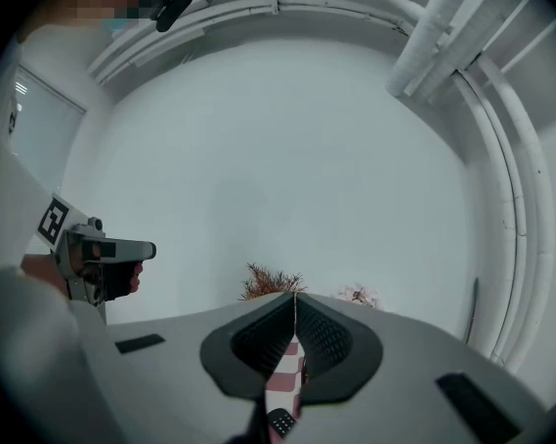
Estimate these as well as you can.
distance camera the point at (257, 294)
55.2 cm

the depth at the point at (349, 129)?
59.5 cm

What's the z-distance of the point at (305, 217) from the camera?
58.7 cm

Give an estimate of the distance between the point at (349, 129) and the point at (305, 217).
48.8 cm

